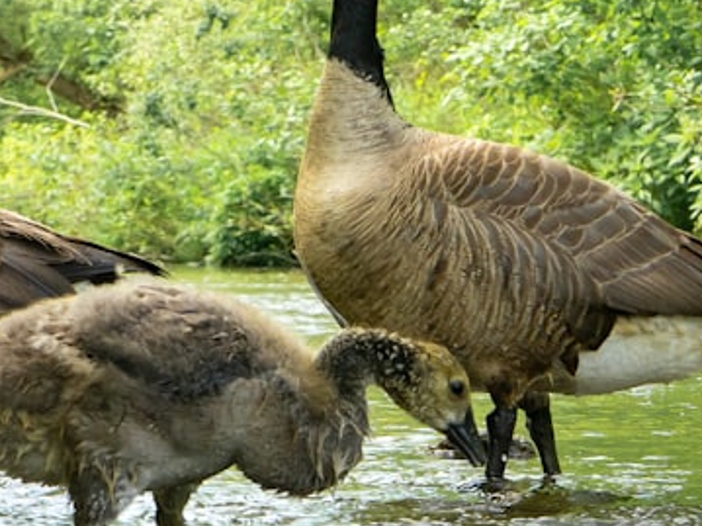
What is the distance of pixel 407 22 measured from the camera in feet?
86.3

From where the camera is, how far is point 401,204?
7.51 meters

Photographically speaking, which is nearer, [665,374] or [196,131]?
[665,374]

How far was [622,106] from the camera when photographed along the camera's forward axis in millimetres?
22328

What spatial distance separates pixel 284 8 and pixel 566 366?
2021cm

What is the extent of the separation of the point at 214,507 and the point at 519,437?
2647 mm

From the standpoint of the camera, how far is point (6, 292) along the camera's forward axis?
845 centimetres

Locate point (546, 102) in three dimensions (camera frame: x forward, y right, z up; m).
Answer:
(23.22, 2.28, 1.89)

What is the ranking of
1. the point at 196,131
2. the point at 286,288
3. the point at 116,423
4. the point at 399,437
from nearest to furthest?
the point at 116,423 → the point at 399,437 → the point at 286,288 → the point at 196,131

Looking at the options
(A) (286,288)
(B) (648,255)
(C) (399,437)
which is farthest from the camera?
(A) (286,288)

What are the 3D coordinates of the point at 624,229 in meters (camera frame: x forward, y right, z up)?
(7.75, 1.06, 0.13)

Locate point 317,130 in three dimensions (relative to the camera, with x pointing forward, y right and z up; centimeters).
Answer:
(783, -13, 53)

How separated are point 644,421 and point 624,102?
42.1 feet

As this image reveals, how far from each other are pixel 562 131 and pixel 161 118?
7.14 metres

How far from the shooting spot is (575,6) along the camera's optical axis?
73.8 ft

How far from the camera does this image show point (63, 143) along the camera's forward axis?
29947 millimetres

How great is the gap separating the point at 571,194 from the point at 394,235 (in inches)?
30.4

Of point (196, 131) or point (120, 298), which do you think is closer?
point (120, 298)

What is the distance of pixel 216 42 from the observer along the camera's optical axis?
92.1 ft

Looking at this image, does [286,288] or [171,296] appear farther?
[286,288]

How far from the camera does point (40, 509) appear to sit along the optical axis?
22.4ft

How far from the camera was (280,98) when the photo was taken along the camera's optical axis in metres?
26.1

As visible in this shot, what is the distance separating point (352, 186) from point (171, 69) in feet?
68.9
